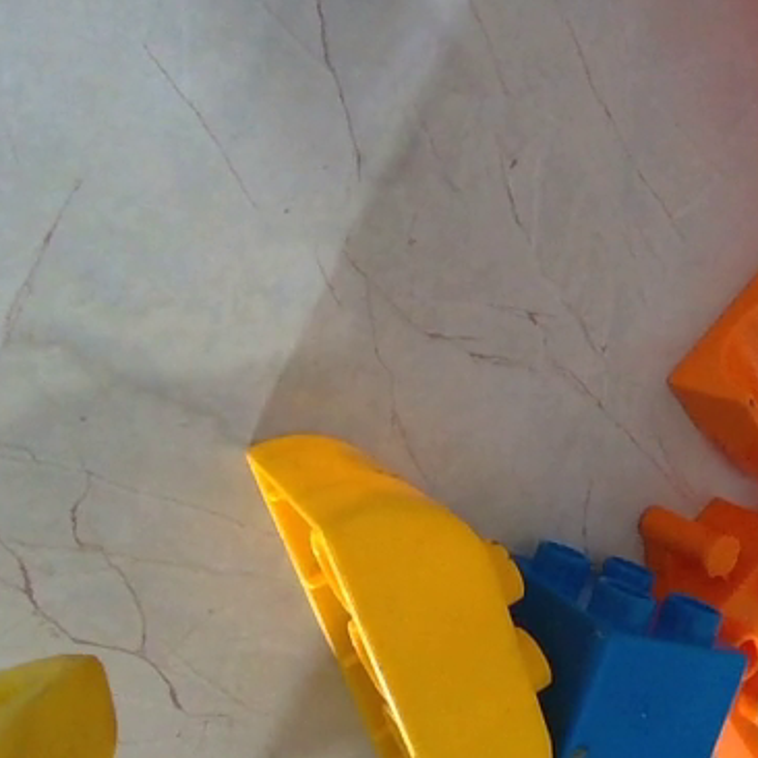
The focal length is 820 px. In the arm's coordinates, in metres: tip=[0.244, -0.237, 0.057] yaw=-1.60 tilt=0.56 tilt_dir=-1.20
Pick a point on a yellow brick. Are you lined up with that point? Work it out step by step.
Yellow brick: at (398, 638)
Spot straight below the gripper: (404, 667)
Offset right in the image ≈ -0.001 m
Offset up in the image ≈ 0.004 m
Image right, in the arm's axes = (cos(yaw), sin(yaw)) = (cos(-1.60), sin(-1.60)) = (-0.029, -1.000)
Image up, in the arm's axes = (-sin(yaw), cos(yaw)) = (1.000, -0.029)
Move = offset right * image right + offset up * image up = -0.001 * (-0.029, -1.000) + 0.004 * (1.000, -0.029) = (0.004, 0.001) m
Target = tip + move = (0.244, -0.237) + (0.004, 0.001) = (0.248, -0.236) m
Length of the move = sqrt(0.004^2 + 0.001^2) = 0.004 m
Lined up (within 0.02 m)? 0.004 < 0.02, so yes
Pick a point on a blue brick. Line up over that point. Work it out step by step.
Blue brick: at (628, 701)
Spot straight below the gripper: (404, 667)
Offset right in the image ≈ 0.037 m
Offset up in the image ≈ -0.017 m
Image right, in the arm's axes = (cos(yaw), sin(yaw)) = (cos(-1.60), sin(-1.60)) = (-0.029, -1.000)
Image up, in the arm's axes = (-sin(yaw), cos(yaw)) = (1.000, -0.029)
Move = offset right * image right + offset up * image up = 0.037 * (-0.029, -1.000) + (-0.017) * (1.000, -0.029) = (-0.018, -0.037) m
Target = tip + move = (0.244, -0.237) + (-0.018, -0.037) = (0.226, -0.274) m
Length of the move = sqrt((-0.018)^2 + (-0.037)^2) = 0.041 m
Already lined up (within 0.02 m)? 0.041 >= 0.02, so no
